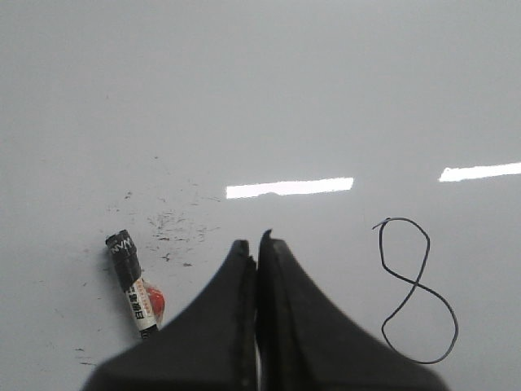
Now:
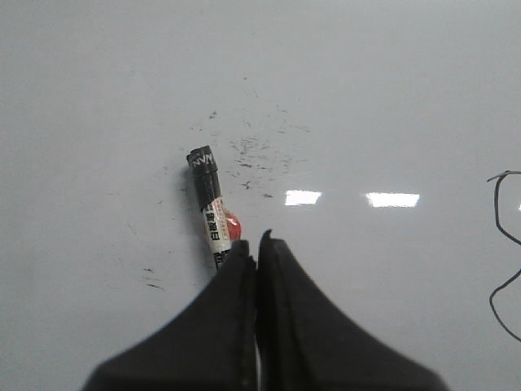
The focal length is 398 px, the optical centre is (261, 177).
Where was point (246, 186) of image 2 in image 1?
[166, 258]
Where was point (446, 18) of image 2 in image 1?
[330, 89]
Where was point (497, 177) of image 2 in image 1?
[380, 224]
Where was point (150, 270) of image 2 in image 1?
[81, 349]
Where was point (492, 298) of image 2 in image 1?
[383, 328]
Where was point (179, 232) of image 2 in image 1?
[106, 310]
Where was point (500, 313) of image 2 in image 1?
[391, 339]
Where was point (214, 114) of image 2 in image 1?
[129, 194]
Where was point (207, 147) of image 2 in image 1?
[125, 230]
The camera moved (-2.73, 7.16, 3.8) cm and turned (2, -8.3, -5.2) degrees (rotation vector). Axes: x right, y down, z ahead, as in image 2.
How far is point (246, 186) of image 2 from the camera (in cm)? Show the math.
Same point in image 1: (166, 258)
Lens distortion: small
With the camera's turn undone = (166, 258) rotated by (-2, 8.3, 5.2) degrees = (217, 264)
Shift in y = 264 - 186 = 78 px
Pixels from centre = 264 - 177 = 87 px
Depth = (focal length × move down - pixels from centre × move ahead) / shift = (398 × 7.16 - 87 × 3.8) / 78 = (2849.68 - 330.6) / 78 = 2519.08 / 78 = 32.3 cm
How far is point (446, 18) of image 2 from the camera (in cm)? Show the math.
Same point in image 1: (330, 89)
Lens distortion: small
With the camera's turn undone = (330, 89) rotated by (-2, 8.3, 5.2) degrees = (398, 110)
Shift in y = 110 - 18 = 92 px
Pixels from centre = 110 - 177 = -67 px
Depth = (focal length × move down - pixels from centre × move ahead) / shift = (398 × 7.16 - (-67) × 3.8) / 92 = (2849.68 - (-254.6)) / 92 = 3104.28 / 92 = 33.7 cm
